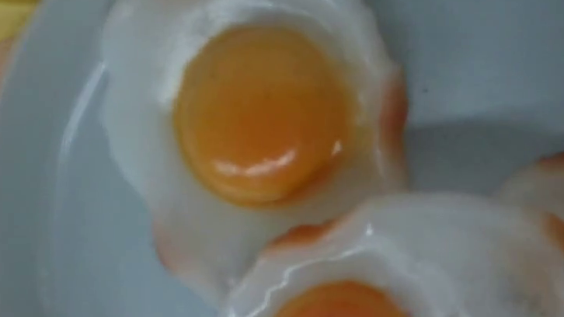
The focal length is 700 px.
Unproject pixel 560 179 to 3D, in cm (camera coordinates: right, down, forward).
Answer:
(5.0, 0.4, 12.9)

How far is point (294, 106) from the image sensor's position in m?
0.142

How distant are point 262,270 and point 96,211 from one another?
0.050m

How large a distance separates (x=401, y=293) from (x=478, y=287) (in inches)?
0.57

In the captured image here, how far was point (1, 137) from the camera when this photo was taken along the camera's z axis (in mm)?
164

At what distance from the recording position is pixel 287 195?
0.148 metres

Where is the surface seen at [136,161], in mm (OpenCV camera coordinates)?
(-33, 1, 161)

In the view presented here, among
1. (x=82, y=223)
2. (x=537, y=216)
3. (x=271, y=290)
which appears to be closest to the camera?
(x=537, y=216)

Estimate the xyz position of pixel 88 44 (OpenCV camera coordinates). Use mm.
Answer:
(-43, -25, 157)

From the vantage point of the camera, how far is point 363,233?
13.6 cm

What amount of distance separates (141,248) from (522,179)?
9.0cm

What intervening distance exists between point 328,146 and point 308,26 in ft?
0.078

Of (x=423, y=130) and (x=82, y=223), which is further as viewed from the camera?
(x=82, y=223)

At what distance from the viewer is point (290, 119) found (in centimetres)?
14.3

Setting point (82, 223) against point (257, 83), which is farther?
point (82, 223)

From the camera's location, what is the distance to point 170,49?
0.149 meters

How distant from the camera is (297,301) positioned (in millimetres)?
142

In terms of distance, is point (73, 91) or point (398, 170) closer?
point (398, 170)

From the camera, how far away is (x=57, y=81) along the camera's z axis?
161 millimetres

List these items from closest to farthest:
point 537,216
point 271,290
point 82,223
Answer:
1. point 537,216
2. point 271,290
3. point 82,223

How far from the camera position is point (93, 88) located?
162mm
